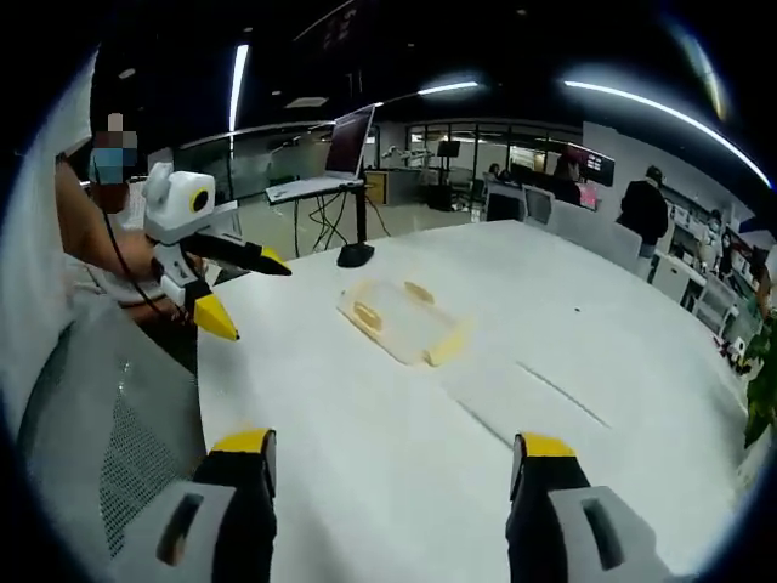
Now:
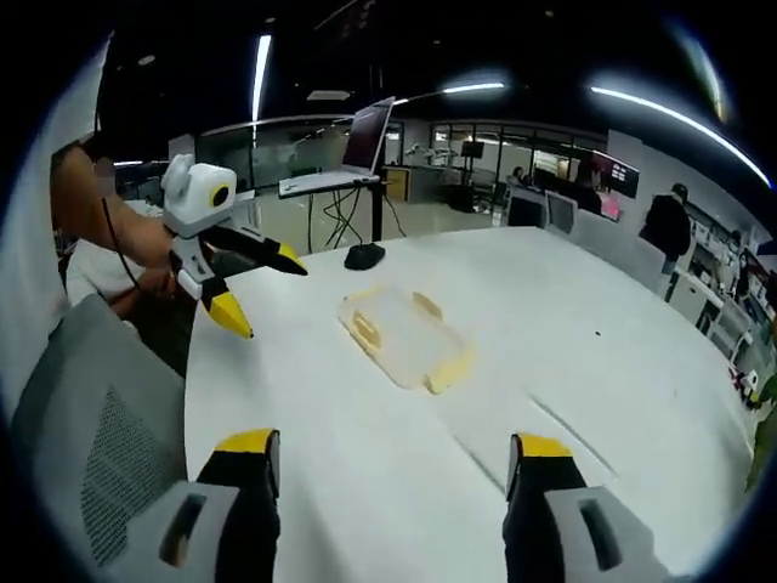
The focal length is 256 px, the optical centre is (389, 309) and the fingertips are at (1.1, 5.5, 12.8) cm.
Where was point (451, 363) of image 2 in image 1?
[446, 340]
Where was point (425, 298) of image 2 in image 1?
[416, 286]
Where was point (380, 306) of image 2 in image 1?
[376, 296]
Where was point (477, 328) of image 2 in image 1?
[467, 311]
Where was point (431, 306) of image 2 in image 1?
[423, 293]
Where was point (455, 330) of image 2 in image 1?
[447, 313]
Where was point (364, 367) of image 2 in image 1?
[367, 349]
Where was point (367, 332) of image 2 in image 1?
[368, 317]
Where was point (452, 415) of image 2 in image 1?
[453, 384]
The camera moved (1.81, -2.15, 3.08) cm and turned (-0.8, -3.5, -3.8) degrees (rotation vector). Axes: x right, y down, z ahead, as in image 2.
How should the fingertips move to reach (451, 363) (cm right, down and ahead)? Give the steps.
Match in image 1: (446, 340)
Lens distortion: small
With the camera's turn undone = (446, 340) rotated by (0.8, 3.5, 3.8) degrees = (460, 341)
Parallax in y = 341 - 363 = -22 px
Pixels from centre = 341 - 309 = 32 px
Depth = (focal length · move down - pixels from centre · move ahead) / parallax = (256 · (-2.15) - 32 · 3.08) / (-22) = (-550.4 - 98.56) / (-22) = -648.96 / (-22) = 29.5 cm
Right of the camera ≈ 7.4 cm
Down from the camera ≈ 6.4 cm
Offset = (right, down, depth) - fingertips = (7.4, 6.4, 29.5) - (1.1, 5.5, 12.8) = (6.3, 0.9, 16.7) cm
Between the fingers? no
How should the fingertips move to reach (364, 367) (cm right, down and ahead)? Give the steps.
Match in image 1: (367, 349)
Lens distortion: small
With the camera's turn undone = (367, 349) rotated by (0.8, 3.5, 3.8) degrees = (380, 344)
Parallax in y = 344 - 367 = -23 px
Pixels from centre = 344 - 309 = 35 px
Depth = (focal length · move down - pixels from centre · move ahead) / parallax = (256 · (-2.15) - 35 · 3.08) / (-23) = (-550.4 - 107.8) / (-23) = -658.2 / (-23) = 28.6 cm
Right of the camera = (x - centre x) · depth / focal length = (364 - 389) · 28.6 / 256 = -2.8 cm
Down from the camera = (y - centre y) · depth / focal length = (367 - 309) · 28.6 / 256 = 6.5 cm
Offset = (right, down, depth) - fingertips = (-2.8, 6.5, 28.6) - (1.1, 5.5, 12.8) = (-3.9, 1.0, 15.8) cm
Between the fingers? no
